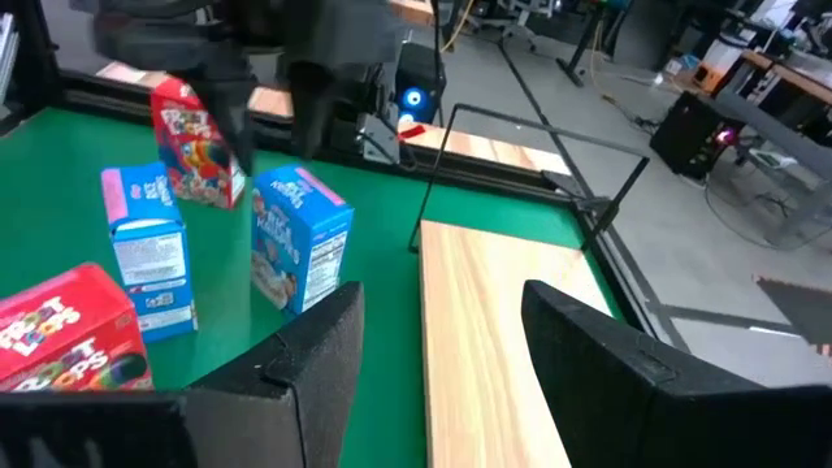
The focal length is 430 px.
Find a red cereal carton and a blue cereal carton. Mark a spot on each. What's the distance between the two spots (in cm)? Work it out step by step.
Red cereal carton: pixel (206, 176), depth ~ 43.5 cm
Blue cereal carton: pixel (302, 213), depth ~ 30.5 cm
Offset in the image plane ~ 14.1 cm
Depth offset = 43.5 - 30.5 = 13.0 cm
Distance = sqrt(offset in the image plane**2 + depth offset**2) = sqrt(14.1**2 + 13.0**2) = 19.2 cm
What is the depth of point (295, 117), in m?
0.31
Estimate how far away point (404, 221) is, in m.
0.53
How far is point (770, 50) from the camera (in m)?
3.23
